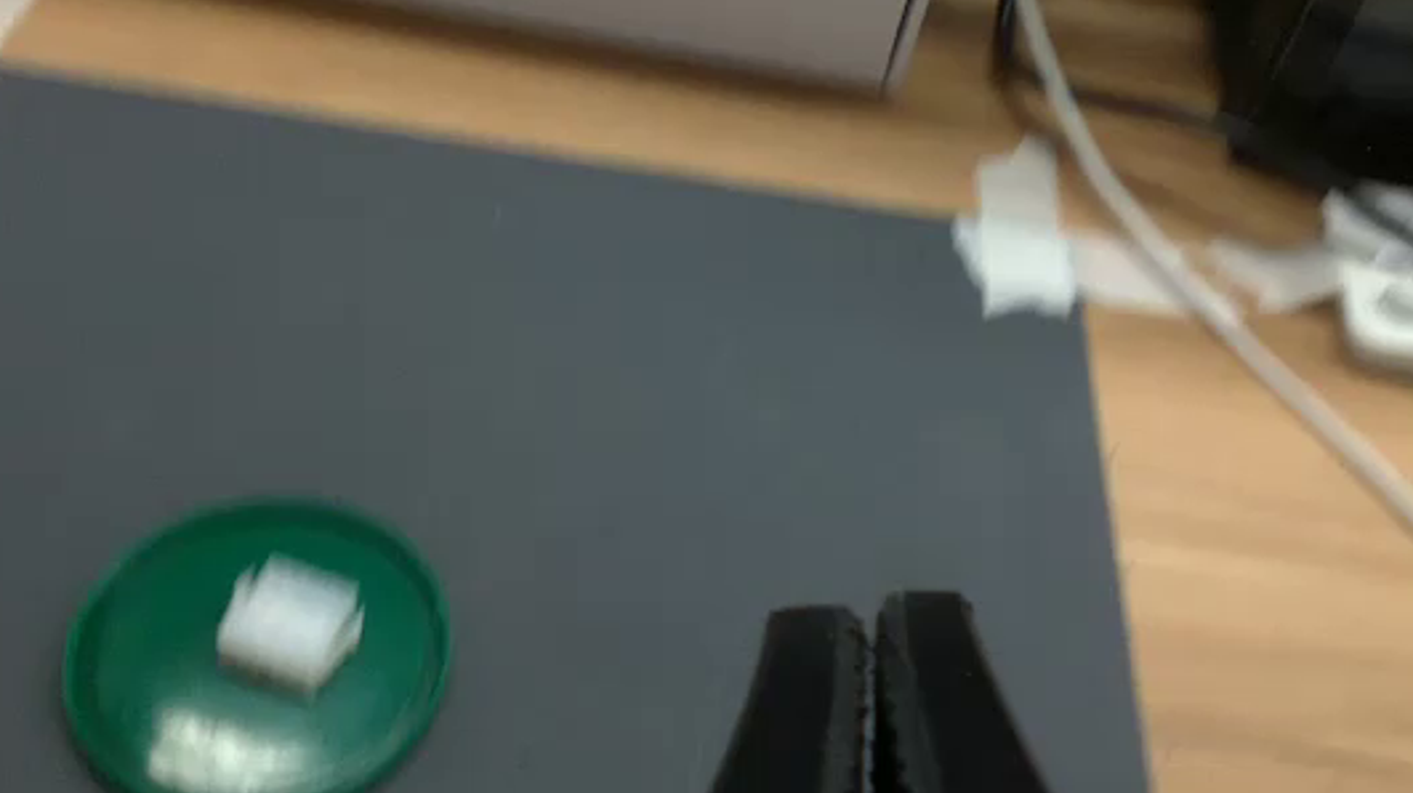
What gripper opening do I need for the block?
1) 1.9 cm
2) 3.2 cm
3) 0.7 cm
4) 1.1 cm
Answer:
2
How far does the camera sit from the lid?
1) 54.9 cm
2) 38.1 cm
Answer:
2
